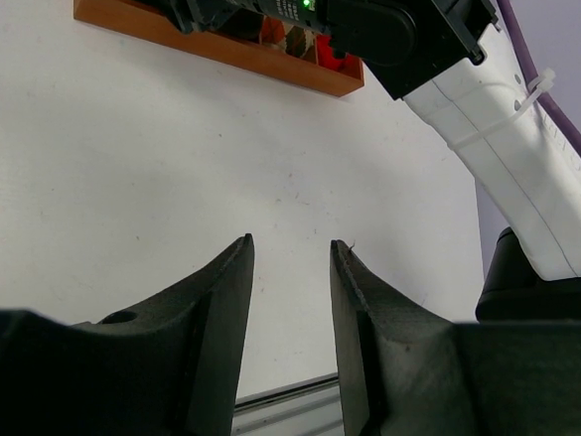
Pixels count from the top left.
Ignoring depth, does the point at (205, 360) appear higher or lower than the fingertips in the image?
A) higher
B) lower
B) lower
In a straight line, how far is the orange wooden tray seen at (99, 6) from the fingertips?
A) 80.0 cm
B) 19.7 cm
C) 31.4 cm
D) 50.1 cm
C) 31.4 cm
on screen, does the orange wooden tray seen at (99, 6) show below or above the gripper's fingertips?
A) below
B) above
B) above
